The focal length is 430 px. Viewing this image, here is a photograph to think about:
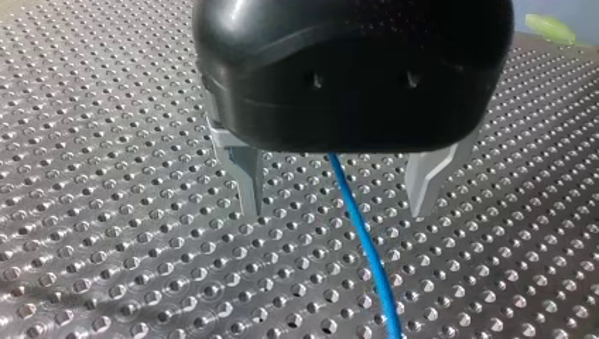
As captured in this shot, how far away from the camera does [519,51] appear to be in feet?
1.912

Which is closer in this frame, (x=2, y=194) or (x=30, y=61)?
(x=2, y=194)

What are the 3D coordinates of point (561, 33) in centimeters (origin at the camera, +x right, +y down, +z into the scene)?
(40.2, -22.7, 66.9)

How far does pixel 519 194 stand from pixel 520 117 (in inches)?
5.18

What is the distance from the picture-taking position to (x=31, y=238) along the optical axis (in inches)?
10.27

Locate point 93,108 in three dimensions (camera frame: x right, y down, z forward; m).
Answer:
(-0.176, -0.060, 0.363)

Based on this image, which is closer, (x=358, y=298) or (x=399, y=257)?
(x=358, y=298)

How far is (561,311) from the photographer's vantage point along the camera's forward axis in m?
0.274

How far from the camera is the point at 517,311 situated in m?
0.269

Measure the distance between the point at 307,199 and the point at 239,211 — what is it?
52 mm

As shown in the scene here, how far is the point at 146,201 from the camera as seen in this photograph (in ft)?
0.975

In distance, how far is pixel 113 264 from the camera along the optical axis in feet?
0.836

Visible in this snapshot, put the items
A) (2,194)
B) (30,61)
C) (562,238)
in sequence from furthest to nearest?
(30,61)
(562,238)
(2,194)

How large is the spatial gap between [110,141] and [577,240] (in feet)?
1.193

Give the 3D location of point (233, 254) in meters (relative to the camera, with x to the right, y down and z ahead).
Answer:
(-0.044, 0.048, 0.272)

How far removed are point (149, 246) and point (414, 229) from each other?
0.181 metres

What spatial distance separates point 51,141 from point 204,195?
0.127 metres

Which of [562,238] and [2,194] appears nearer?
[2,194]

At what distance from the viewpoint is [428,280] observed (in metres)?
0.278

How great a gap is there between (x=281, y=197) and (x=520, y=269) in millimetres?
173

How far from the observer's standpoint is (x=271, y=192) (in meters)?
0.318

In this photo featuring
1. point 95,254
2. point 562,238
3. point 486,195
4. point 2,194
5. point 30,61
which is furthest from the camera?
point 30,61

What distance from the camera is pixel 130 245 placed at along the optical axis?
267 mm
